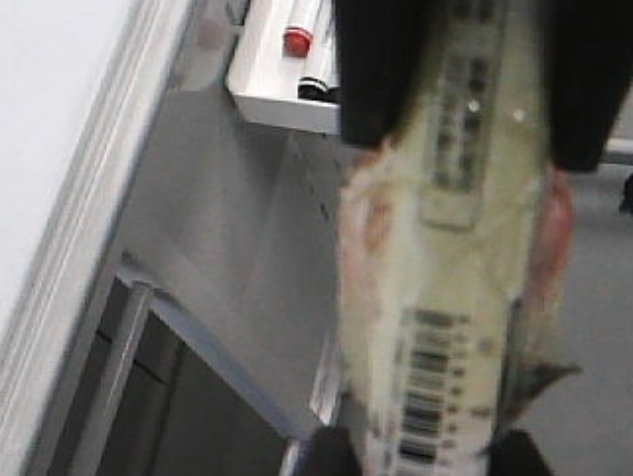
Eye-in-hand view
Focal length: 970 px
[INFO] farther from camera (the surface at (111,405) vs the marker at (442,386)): surface at (111,405)
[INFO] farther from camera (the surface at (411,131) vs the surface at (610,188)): surface at (610,188)
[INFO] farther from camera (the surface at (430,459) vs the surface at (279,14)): surface at (279,14)
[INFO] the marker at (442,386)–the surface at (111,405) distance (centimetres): 32.7
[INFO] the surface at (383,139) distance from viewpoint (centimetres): 9.8
